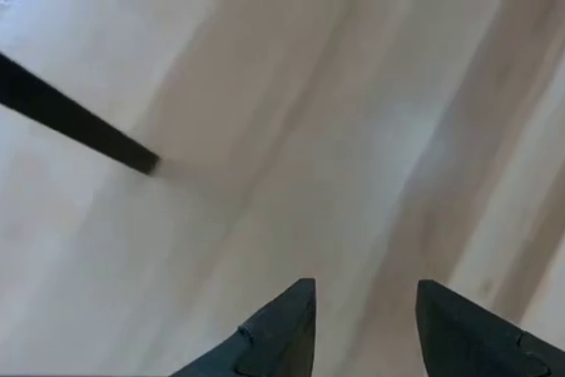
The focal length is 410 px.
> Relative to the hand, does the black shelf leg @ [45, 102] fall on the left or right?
left
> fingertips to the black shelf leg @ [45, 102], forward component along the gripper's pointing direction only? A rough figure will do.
2 cm
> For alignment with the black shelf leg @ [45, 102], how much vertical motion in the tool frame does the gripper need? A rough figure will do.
5 cm up
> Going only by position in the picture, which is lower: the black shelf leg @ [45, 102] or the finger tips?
the finger tips
